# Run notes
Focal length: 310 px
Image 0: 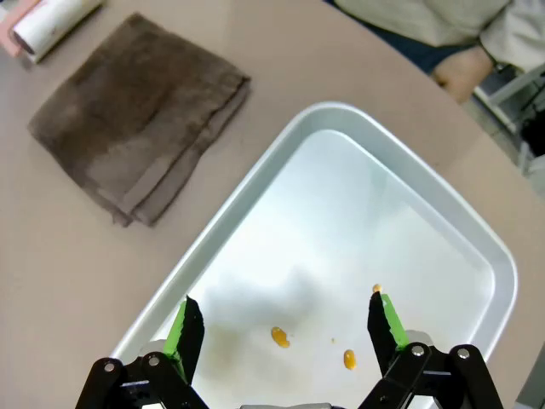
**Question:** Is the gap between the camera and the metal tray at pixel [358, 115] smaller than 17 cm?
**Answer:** no

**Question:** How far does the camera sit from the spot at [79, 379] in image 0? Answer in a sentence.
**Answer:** From the lens, the spot at [79, 379] in image 0 is about 20.9 cm away.

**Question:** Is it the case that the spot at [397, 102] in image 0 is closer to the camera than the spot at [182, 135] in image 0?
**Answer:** no

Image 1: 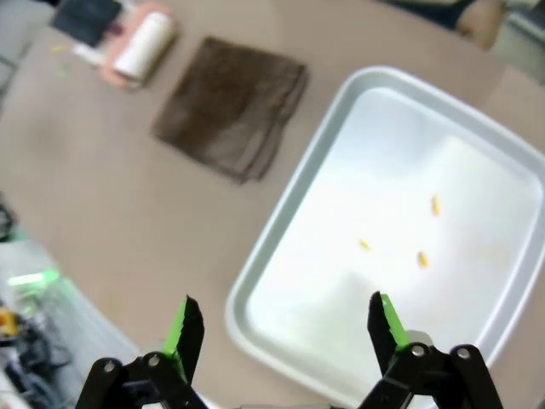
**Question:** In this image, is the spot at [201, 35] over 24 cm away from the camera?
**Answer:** yes

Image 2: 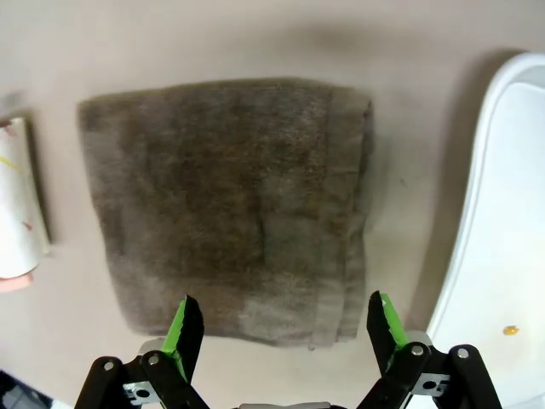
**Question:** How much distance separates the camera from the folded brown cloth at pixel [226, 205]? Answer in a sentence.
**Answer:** Along the camera's viewing axis, the folded brown cloth at pixel [226, 205] is 16.6 cm out.

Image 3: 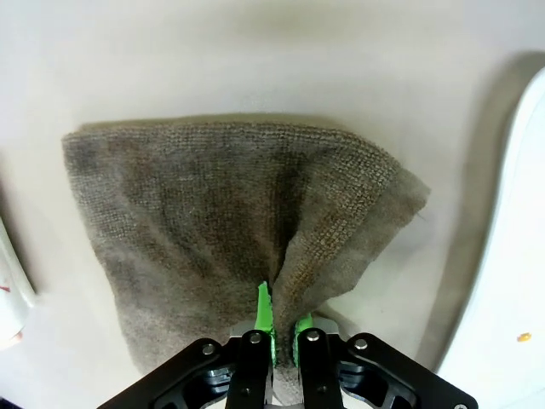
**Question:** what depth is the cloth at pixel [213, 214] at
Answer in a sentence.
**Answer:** The scene depth at the cloth at pixel [213, 214] is 12.6 cm.

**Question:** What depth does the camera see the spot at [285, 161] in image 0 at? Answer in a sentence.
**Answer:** As far as I can tell, the spot at [285, 161] in image 0 is 26.1 cm from the camera.

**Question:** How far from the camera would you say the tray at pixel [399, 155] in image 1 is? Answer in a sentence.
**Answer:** The tray at pixel [399, 155] in image 1 is at a depth of 32.7 cm.

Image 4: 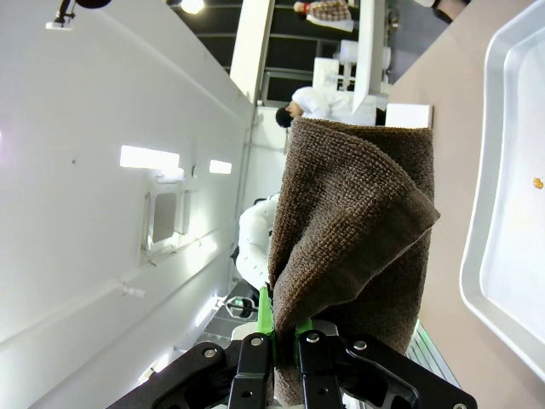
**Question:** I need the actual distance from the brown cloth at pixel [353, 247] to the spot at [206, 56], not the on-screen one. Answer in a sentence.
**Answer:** As the crow flies, the brown cloth at pixel [353, 247] to the spot at [206, 56] is 418.4 cm.

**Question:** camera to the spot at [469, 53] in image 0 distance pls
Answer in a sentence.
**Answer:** The camera's distance to the spot at [469, 53] in image 0 comes out to 34.6 cm.

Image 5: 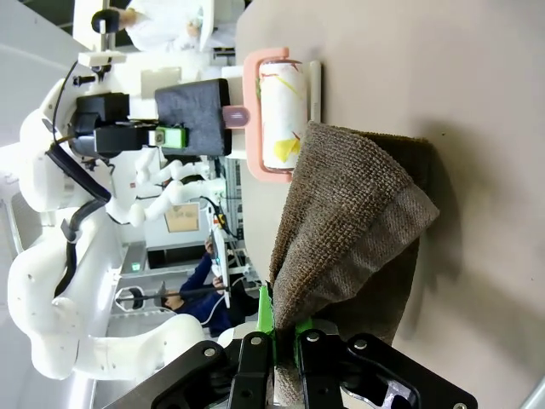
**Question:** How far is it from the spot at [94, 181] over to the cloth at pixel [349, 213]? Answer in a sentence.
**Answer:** Between the spot at [94, 181] and the cloth at pixel [349, 213], the distance is 40.4 cm.

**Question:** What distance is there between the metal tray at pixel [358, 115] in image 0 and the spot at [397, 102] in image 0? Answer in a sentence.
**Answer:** The real-world distance between the metal tray at pixel [358, 115] in image 0 and the spot at [397, 102] in image 0 is approximately 7.7 cm.

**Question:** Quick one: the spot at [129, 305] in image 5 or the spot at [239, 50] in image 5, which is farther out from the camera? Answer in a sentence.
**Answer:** Between the spot at [239, 50] in image 5 and the spot at [129, 305] in image 5, the object deeper in the scene is the spot at [129, 305] in image 5.

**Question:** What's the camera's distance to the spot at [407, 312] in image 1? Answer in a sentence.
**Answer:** In camera coordinates, the spot at [407, 312] in image 1 has a depth of 30.6 cm.

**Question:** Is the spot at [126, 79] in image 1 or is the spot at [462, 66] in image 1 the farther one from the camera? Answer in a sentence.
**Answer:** Of the spot at [126, 79] in image 1 and the spot at [462, 66] in image 1, the more remote from the camera is the spot at [126, 79] in image 1.

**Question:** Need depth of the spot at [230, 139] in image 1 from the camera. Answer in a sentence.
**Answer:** From the lens, the spot at [230, 139] in image 1 is about 36.5 cm away.

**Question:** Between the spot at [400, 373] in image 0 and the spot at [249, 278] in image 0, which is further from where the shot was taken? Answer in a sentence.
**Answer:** Looking at the spot at [249, 278] in image 0 and the spot at [400, 373] in image 0, the one further back is the spot at [249, 278] in image 0.

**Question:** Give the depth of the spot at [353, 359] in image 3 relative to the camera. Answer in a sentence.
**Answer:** Measured from the camera, the spot at [353, 359] in image 3 is 9.2 cm away.

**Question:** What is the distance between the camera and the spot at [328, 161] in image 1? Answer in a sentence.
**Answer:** The camera is separated from the spot at [328, 161] in image 1 by 34.3 cm.

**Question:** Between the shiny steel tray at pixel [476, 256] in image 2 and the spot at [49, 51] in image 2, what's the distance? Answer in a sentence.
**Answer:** The estimated distance from the spot at [49, 51] in image 2 to the shiny steel tray at pixel [476, 256] in image 2 is 31.2 cm.

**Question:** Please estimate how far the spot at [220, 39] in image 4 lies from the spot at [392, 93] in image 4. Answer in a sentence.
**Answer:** The actual distance between the spot at [220, 39] in image 4 and the spot at [392, 93] in image 4 is close to 512.0 cm.

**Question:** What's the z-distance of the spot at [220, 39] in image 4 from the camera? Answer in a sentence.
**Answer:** The range from the camera to the spot at [220, 39] in image 4 is 508.6 cm.

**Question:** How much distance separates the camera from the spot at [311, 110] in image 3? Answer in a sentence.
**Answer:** The image puts the spot at [311, 110] in image 3 at a depth of 12.0 cm.

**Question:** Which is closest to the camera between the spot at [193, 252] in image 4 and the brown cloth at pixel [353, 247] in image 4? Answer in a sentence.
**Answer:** Of the spot at [193, 252] in image 4 and the brown cloth at pixel [353, 247] in image 4, the shallower in depth is the brown cloth at pixel [353, 247] in image 4.

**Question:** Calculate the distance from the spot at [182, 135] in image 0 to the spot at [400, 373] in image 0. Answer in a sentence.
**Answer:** The real-world distance between the spot at [182, 135] in image 0 and the spot at [400, 373] in image 0 is approximately 22.9 cm.

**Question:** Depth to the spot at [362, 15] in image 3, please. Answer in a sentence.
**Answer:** The scene depth at the spot at [362, 15] in image 3 is 10.1 cm.

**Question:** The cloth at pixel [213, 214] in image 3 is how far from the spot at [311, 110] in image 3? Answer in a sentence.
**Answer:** From the spot at [311, 110] in image 3 to the cloth at pixel [213, 214] in image 3 it is 5.8 cm.

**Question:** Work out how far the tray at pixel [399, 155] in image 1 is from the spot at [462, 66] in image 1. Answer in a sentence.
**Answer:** A string stretched from the tray at pixel [399, 155] in image 1 to the spot at [462, 66] in image 1 would measure 16.3 cm.

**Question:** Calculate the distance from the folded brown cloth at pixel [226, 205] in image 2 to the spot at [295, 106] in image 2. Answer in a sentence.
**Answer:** distance from the folded brown cloth at pixel [226, 205] in image 2 to the spot at [295, 106] in image 2 is roughly 6.5 cm

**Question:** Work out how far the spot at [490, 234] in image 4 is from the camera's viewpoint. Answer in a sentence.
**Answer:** The range from the camera to the spot at [490, 234] in image 4 is 33.1 cm.

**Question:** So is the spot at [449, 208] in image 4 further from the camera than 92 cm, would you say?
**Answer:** no

